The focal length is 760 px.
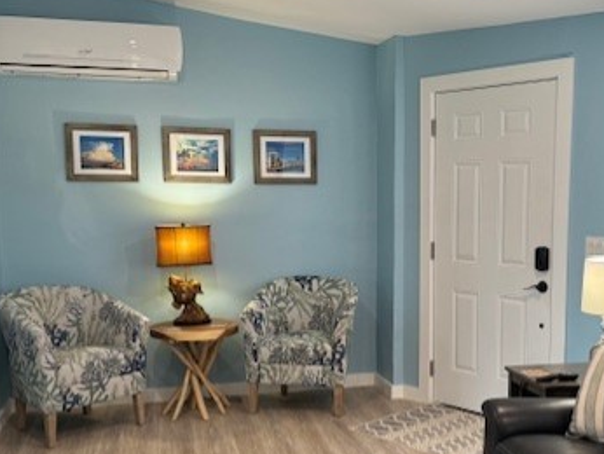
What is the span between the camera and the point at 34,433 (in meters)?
4.58

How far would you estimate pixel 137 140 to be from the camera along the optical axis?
17.0ft

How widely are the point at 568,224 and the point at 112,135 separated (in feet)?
9.64

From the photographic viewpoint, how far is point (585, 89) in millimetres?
4228

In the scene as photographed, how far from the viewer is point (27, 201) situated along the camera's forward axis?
5.07 metres

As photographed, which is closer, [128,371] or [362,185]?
[128,371]

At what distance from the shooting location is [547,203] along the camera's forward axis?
14.3 feet

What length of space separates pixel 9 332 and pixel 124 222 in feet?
3.45

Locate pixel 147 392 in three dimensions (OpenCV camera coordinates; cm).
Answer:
(-104, 112, 522)

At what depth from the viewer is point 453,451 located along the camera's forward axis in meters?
4.04

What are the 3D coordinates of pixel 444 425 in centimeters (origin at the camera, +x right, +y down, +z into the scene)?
(87, 121, 453)

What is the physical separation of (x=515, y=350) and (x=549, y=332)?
0.27m

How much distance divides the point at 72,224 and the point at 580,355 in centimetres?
330

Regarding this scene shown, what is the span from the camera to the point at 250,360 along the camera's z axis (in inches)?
188

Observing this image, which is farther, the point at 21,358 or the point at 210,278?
the point at 210,278

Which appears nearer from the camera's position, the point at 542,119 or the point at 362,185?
the point at 542,119

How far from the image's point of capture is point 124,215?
5173 millimetres

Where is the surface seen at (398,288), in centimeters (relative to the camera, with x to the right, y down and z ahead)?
(67, 43, 518)

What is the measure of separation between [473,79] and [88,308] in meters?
2.80

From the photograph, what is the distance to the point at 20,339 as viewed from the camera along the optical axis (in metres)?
4.38

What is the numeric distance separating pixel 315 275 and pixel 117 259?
133 cm
